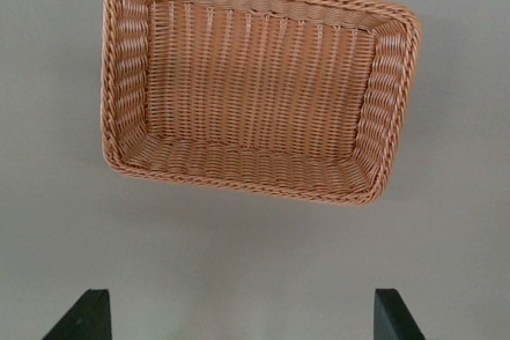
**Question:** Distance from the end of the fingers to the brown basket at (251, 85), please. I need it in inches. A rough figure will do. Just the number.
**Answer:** 16

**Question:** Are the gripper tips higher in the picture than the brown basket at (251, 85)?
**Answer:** no

